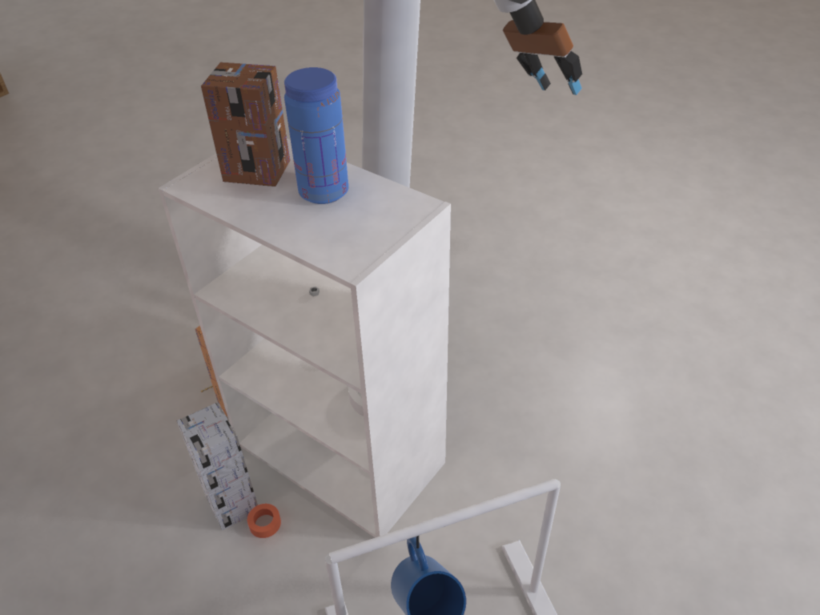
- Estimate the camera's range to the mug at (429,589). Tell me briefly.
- Somewhere near 0.97 meters.
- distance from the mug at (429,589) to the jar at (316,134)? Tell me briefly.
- Looks like 0.59 meters.
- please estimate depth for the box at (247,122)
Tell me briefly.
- Roughly 0.88 meters from the viewpoint.
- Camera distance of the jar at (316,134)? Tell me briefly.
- Approximately 0.84 meters.
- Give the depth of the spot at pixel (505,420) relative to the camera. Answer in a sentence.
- I'd say 1.34 meters.
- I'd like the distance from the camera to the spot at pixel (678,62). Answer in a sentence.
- I'd estimate 2.35 meters.
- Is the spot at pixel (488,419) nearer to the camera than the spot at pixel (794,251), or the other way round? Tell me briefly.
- The spot at pixel (488,419), by the look of it.
